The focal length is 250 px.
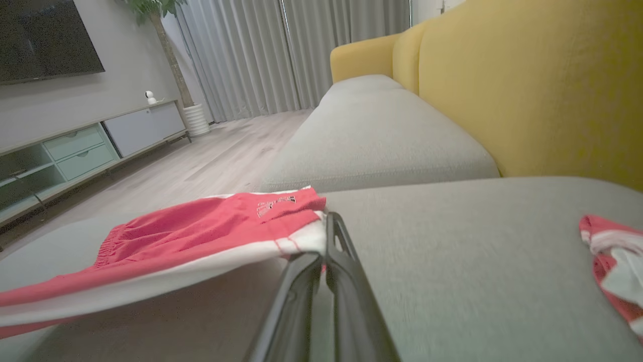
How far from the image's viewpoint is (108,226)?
43.5 cm

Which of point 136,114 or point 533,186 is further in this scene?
point 136,114

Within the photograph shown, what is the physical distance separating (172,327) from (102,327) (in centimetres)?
8.1

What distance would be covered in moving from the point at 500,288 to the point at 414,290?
2.62 inches

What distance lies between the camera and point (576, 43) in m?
0.338

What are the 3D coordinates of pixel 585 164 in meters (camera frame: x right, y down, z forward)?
(0.445, -0.063, 0.399)

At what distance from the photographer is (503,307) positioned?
0.179 metres

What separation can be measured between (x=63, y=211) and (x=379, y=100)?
7.119 feet

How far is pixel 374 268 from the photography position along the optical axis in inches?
9.07

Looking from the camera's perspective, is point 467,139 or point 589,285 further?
point 467,139

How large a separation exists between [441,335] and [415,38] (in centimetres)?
161.6

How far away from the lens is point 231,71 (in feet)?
11.331

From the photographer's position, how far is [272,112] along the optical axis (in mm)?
3662

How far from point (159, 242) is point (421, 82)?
1.390m

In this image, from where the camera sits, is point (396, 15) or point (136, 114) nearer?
point (136, 114)

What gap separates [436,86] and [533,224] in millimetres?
913

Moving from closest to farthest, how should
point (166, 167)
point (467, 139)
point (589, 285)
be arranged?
point (589, 285) < point (467, 139) < point (166, 167)

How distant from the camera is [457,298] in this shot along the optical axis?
0.192 metres

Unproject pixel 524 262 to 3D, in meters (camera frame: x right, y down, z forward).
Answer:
(0.177, 0.053, 0.211)

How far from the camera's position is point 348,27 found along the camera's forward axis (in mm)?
3012

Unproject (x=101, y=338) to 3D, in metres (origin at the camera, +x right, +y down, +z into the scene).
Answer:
(-0.199, 0.124, 0.215)

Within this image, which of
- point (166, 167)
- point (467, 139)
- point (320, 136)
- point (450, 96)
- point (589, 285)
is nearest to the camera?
point (589, 285)

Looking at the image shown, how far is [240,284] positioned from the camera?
24.2cm
